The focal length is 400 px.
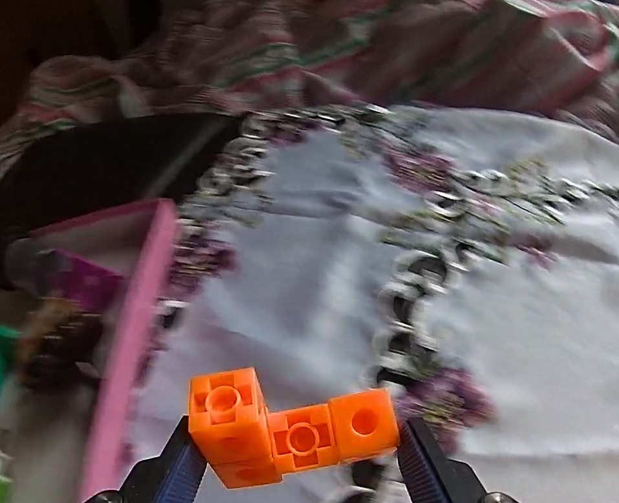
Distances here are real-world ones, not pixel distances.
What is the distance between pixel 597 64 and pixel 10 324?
2.259 feet

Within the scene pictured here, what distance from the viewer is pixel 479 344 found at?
0.688 ft

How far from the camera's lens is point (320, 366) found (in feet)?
0.694

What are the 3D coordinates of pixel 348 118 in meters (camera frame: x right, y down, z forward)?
(0.039, -0.137, 0.390)

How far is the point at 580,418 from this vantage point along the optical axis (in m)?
0.167

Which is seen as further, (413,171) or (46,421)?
(413,171)

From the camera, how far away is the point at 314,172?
0.334 meters

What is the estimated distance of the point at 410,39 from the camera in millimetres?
510

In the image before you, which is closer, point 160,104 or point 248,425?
point 248,425

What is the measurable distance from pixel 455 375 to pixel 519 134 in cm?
26.5

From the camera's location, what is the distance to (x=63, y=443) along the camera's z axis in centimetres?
18.4

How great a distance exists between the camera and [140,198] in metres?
0.367

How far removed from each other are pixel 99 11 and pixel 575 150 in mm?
1613

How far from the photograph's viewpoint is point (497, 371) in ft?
0.645

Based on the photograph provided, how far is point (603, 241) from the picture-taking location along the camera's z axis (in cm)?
24.8

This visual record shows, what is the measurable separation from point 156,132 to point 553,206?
1.466 ft

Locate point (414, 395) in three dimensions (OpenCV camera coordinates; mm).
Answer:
(56, 74, 193)

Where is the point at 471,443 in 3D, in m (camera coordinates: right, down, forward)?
(0.083, 0.093, 0.170)

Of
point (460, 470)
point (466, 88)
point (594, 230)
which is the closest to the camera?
point (460, 470)

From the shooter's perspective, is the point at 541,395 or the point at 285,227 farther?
the point at 285,227

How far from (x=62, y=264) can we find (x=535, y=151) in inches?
15.97

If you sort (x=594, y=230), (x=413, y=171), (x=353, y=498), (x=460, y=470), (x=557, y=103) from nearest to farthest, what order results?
1. (x=460, y=470)
2. (x=353, y=498)
3. (x=594, y=230)
4. (x=413, y=171)
5. (x=557, y=103)
